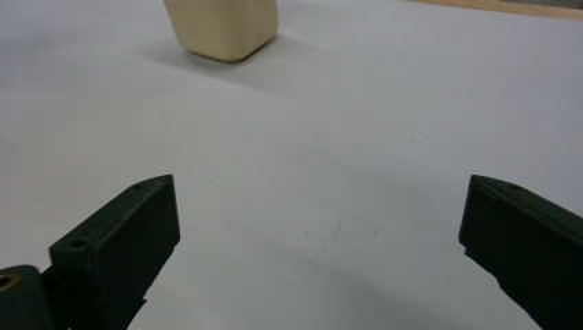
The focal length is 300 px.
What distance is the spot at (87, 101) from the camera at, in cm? 25.0 centimetres.
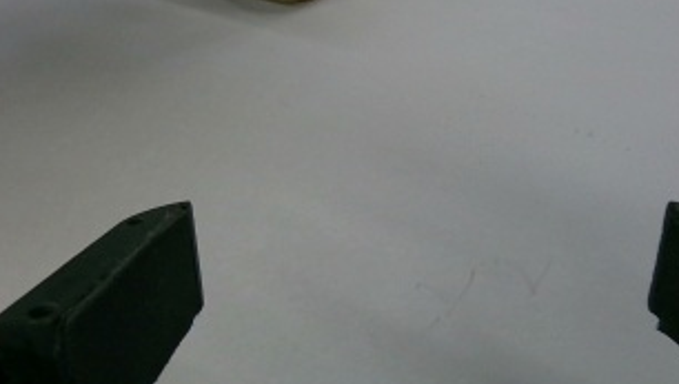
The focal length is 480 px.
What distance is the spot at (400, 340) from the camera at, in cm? 13.7 centimetres.
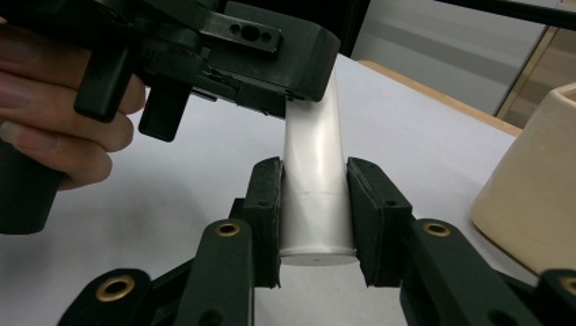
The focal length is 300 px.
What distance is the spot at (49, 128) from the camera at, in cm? 11.7 centimetres.
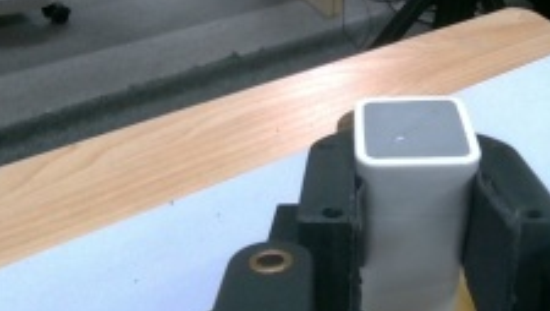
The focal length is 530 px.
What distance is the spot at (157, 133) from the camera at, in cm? 37.3 centimetres.
